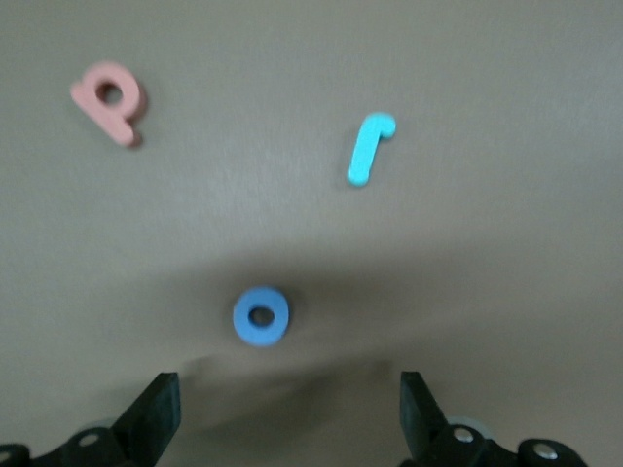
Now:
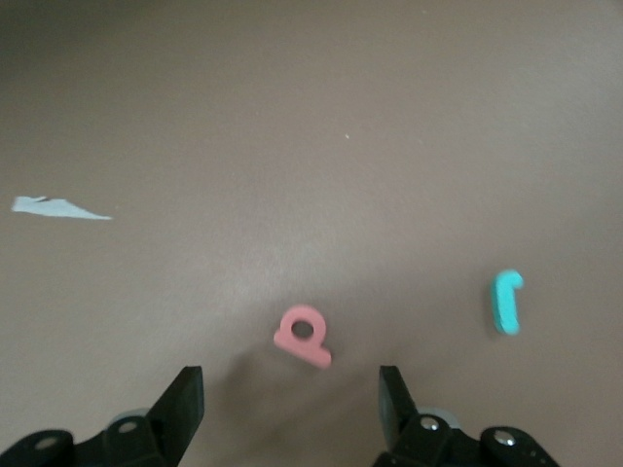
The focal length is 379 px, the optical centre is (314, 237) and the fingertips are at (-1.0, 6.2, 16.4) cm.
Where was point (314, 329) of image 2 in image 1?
[123, 97]
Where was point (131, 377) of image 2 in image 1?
out of view
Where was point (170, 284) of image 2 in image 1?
out of view
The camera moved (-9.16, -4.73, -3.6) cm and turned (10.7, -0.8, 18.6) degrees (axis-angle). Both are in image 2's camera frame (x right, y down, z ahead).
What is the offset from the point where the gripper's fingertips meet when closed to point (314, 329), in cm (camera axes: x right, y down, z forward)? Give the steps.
In image 1: (123, 97)
Lens distortion: small
Corrected for the turn = (123, 97) rotated by (-10.7, 0.8, -18.6) degrees = (114, 236)
Disparity in x = 114 - 314 = -200 px
Pixels from centre = 114 - 314 = -200 px
Depth = (focal length · move right - pixels from centre · move ahead) / disparity = (379 · (-9.16) - (-200) · (-3.6)) / (-200) = (-3471.64 - 720) / (-200) = -4191.64 / (-200) = 21.0 cm
Right of the camera = (x - centre x) · depth / focal length = (314 - 314) · 21.0 / 379 = 0.0 cm
Down from the camera = (y - centre y) · depth / focal length = (329 - 237) · 21.0 / 379 = 5.1 cm
Offset = (right, down, depth) - fingertips = (0.0, 5.1, 21.0) - (-1.0, 6.2, 16.4) = (1.0, -1.1, 4.6) cm
Between the fingers? no
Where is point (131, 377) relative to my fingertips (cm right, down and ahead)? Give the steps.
In image 1: out of view, so can't triangulate
Estimated depth ≈ 19.7 cm
Right of the camera = (x - centre x) · depth / focal length = (131 - 314) · 19.7 / 379 = -9.5 cm
Down from the camera = (y - centre y) · depth / focal length = (377 - 237) · 19.7 / 379 = 7.3 cm
Offset = (right, down, depth) - fingertips = (-9.5, 7.3, 19.7) - (-1.0, 6.2, 16.4) = (-8.5, 1.1, 3.3) cm
Between the fingers? no
